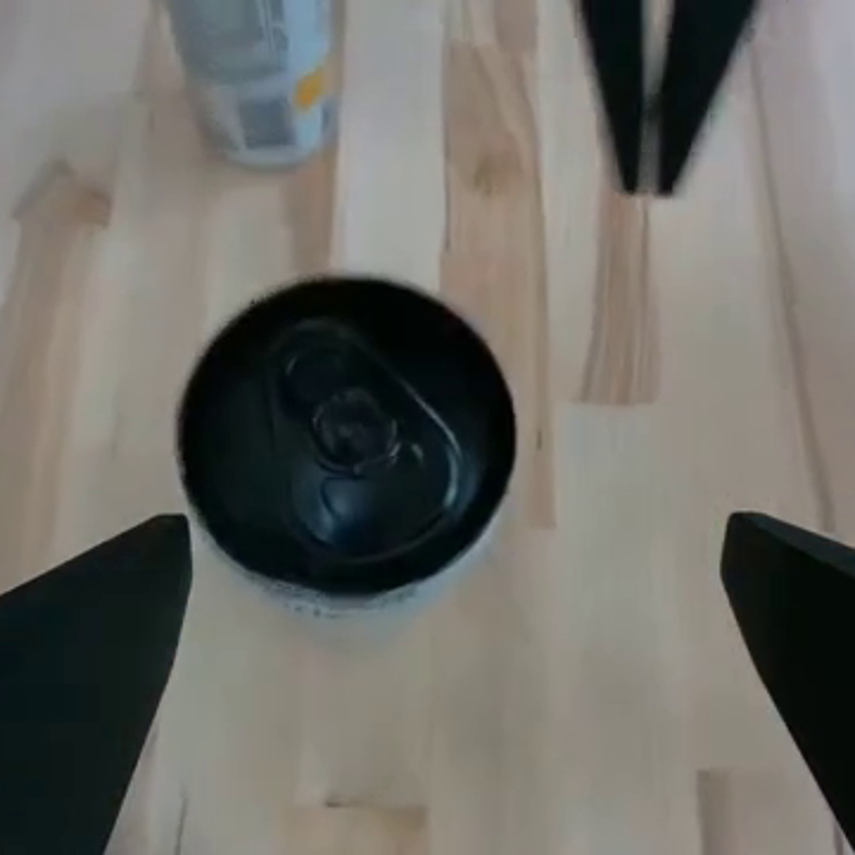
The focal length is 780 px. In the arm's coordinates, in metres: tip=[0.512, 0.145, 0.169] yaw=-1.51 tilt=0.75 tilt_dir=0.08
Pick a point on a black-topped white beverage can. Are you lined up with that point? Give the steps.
Black-topped white beverage can: at (347, 452)
Where the gripper would land, going straight down: (472, 567)
Error right in the picture ≈ -0.020 m
Error up in the picture ≈ 0.019 m
Picture right, in the arm's axes = (cos(yaw), sin(yaw)) = (cos(-1.51), sin(-1.51)) = (0.061, -0.998)
Picture up, in the arm's axes = (-sin(yaw), cos(yaw)) = (0.998, 0.061)
Move = error right × picture right + error up × picture up = -0.020 × (0.061, -0.998) + 0.019 × (0.998, 0.061) = (0.018, 0.021) m
Target = tip + move = (0.512, 0.145) + (0.018, 0.021) = (0.530, 0.166) m
Length of the move = √(0.018² + 0.021²) = 0.028 m
Lined up (within 0.02 m)? 0.028 ≥ 0.02, so no
